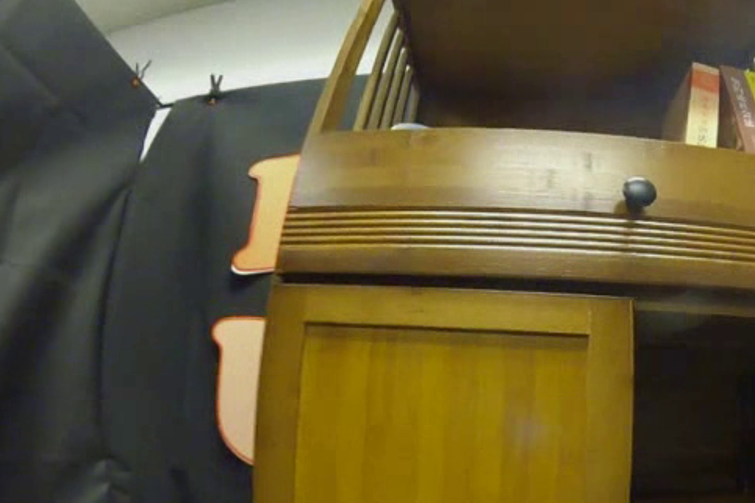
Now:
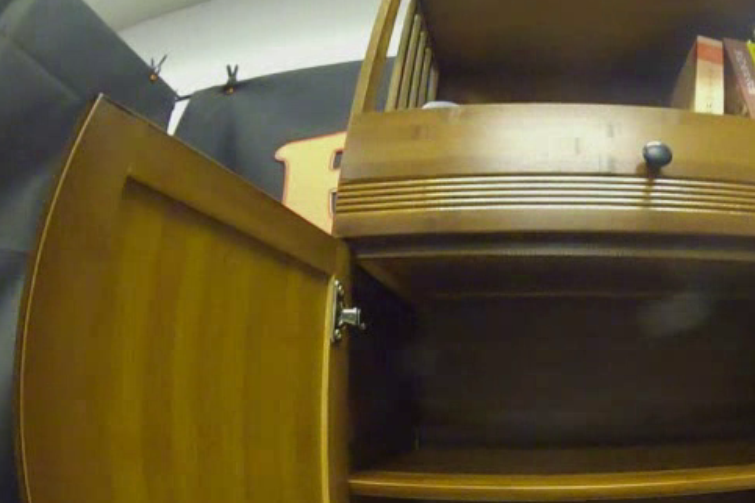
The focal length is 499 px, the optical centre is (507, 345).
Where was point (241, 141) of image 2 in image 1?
[217, 155]
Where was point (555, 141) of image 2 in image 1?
[527, 172]
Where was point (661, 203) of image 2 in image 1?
[642, 248]
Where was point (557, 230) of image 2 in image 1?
[520, 276]
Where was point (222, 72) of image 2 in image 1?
[206, 81]
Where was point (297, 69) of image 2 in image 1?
[283, 82]
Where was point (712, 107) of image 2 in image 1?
[704, 139]
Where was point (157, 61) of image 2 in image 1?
[141, 66]
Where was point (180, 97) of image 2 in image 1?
[162, 105]
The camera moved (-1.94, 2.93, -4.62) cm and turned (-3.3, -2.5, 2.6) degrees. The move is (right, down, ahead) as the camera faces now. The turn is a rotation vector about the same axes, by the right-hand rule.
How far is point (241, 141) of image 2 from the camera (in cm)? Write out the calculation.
Same point in image 1: (217, 155)
Lens distortion: too large to triangulate
Estimated depth ~ 100.2 cm
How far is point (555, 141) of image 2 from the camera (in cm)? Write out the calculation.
Same point in image 1: (527, 172)
Lens distortion: too large to triangulate
Estimated depth ~ 42.0 cm
